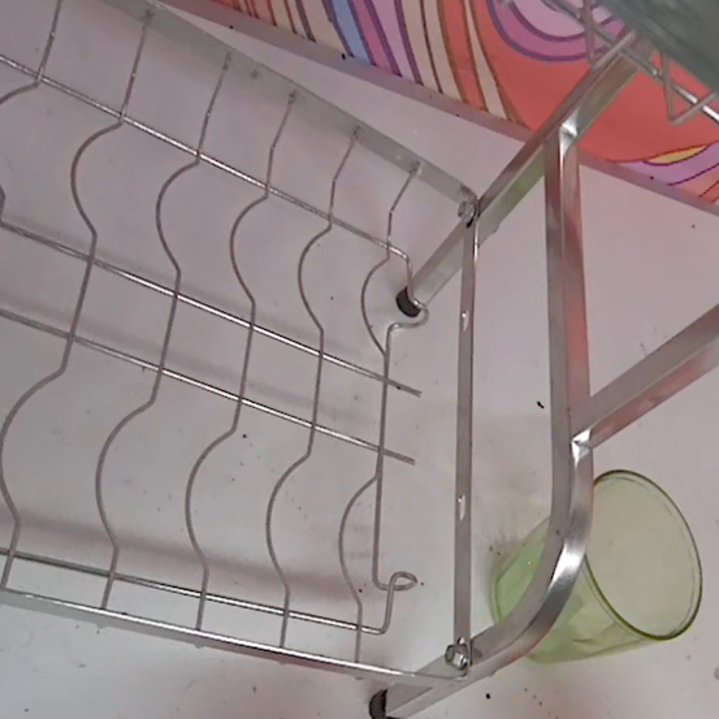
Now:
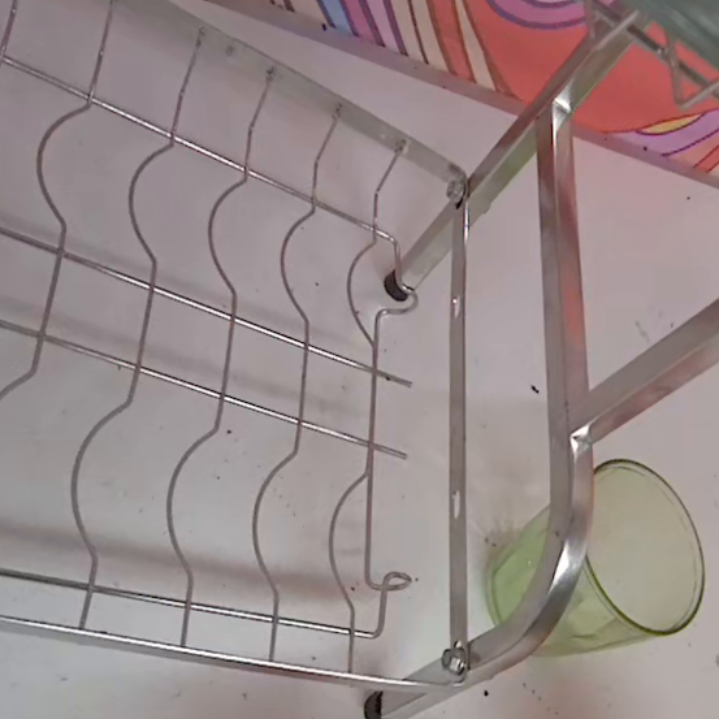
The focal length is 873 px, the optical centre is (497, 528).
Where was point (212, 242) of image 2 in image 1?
[233, 255]
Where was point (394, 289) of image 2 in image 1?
[406, 304]
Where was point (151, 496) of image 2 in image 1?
[169, 494]
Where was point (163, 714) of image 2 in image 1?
[176, 702]
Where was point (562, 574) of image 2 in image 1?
[561, 572]
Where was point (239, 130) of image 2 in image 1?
[261, 150]
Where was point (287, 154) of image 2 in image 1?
[306, 173]
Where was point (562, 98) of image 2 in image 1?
[568, 124]
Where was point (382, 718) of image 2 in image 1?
[387, 715]
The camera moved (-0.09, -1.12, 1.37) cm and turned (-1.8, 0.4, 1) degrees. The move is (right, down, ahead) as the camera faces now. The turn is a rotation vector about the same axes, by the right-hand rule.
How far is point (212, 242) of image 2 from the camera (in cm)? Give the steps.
In image 1: (233, 255)
Lens distortion: small, but non-square pixels can throw off triangulation
Estimated depth ≈ 43.1 cm
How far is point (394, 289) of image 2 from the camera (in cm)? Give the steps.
In image 1: (406, 304)
Lens distortion: small, but non-square pixels can throw off triangulation
Estimated depth ≈ 49.2 cm
